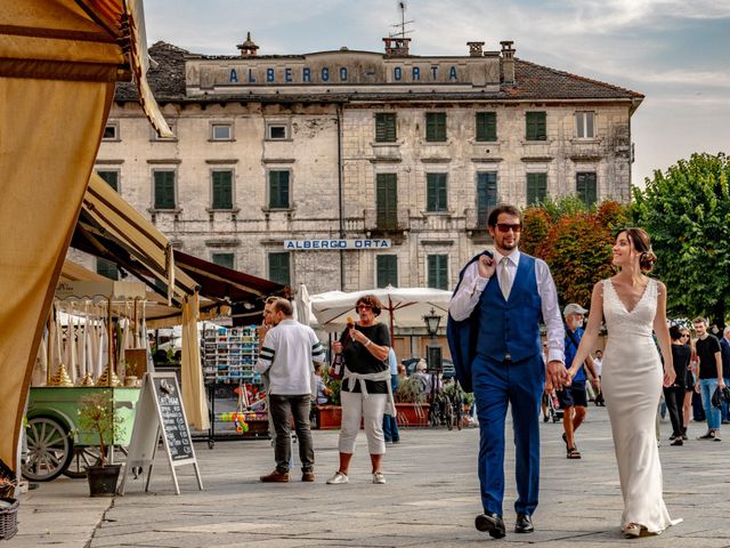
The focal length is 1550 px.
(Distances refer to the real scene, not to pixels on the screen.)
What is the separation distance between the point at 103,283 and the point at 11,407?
753 cm

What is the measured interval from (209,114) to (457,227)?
1055 cm

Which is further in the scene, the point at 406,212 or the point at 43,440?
the point at 406,212

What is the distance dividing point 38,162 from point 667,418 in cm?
2278

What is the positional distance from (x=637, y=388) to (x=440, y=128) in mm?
51414

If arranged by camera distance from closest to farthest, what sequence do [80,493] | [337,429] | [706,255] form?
[80,493] < [337,429] < [706,255]

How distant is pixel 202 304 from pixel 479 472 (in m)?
13.5

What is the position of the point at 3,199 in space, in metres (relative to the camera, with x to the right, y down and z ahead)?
(-1.88, -0.39, 8.09)

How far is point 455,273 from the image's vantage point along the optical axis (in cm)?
6050

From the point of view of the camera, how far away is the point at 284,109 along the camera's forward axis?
59.2 meters

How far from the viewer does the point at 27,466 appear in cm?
1457

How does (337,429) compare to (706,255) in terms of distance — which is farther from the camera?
(706,255)

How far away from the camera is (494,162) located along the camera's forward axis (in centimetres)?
6038

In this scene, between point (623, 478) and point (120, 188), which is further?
point (120, 188)

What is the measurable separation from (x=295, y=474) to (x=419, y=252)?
4520 centimetres

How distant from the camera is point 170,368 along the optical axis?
2875 centimetres

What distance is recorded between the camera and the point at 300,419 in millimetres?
14258

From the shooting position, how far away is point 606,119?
60938 mm

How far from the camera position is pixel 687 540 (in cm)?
818

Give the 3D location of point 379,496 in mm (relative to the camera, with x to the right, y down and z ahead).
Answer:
(110, 1713, 11969)

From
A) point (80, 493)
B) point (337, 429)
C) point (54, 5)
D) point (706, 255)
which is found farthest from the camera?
point (706, 255)

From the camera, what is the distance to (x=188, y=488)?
1343 cm

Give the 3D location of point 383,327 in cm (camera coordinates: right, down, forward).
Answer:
(17, 47, 1388)
